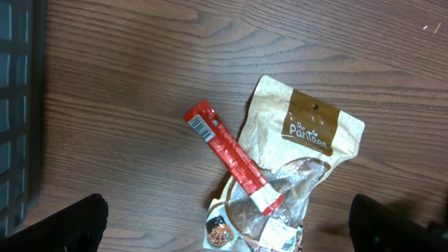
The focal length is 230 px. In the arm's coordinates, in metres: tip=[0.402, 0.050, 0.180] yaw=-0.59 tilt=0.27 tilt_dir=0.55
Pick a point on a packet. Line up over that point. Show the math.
Packet: at (301, 136)
Spot straight below the gripper: (207, 124)
Offset right in the image ~ 0.107 m
Offset up in the image ~ -0.011 m
Image right, in the arm's axes = (cos(yaw), sin(yaw)) = (cos(-0.59), sin(-0.59)) = (0.831, -0.556)
Image up, in the arm's axes = (-sin(yaw), cos(yaw)) = (0.556, 0.831)
Move = offset right * image right + offset up * image up = 0.107 * (0.831, -0.556) + (-0.011) * (0.556, 0.831) = (0.083, -0.069) m
Target = tip + move = (0.402, 0.050) + (0.083, -0.069) = (0.485, -0.019) m
Length of the move = sqrt(0.083**2 + (-0.069)**2) = 0.108 m
Lined up before moving (within 0.02 m)? 0.108 >= 0.02, so no
